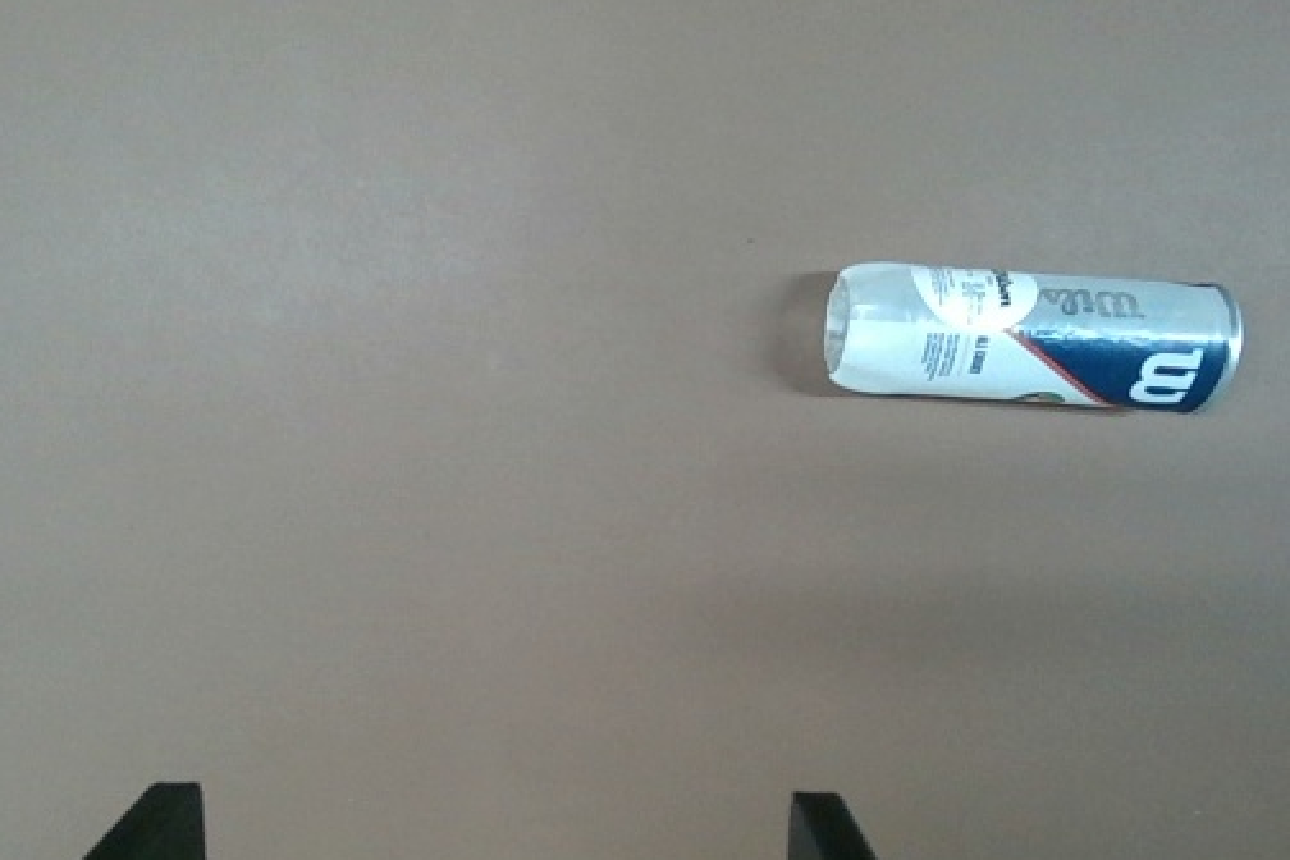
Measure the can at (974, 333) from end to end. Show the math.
Real span ≈ 22.3 cm
Opposite edges: (824, 324), (1241, 350)
Span in pixels = sqrt((1241 - 824)^2 + (350 - 324)^2) = 418 px
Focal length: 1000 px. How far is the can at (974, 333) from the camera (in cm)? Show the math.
Distance = focal length * real span / span in pixels = 1000 * 22.3 / 418 = 53.3 cm
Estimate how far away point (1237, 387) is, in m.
0.61
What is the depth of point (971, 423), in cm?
62.3
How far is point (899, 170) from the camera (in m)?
0.60
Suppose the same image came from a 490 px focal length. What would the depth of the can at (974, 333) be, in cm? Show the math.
Distance = focal length * real span / span in pixels = 490 * 22.3 / 418 = 26.1 cm
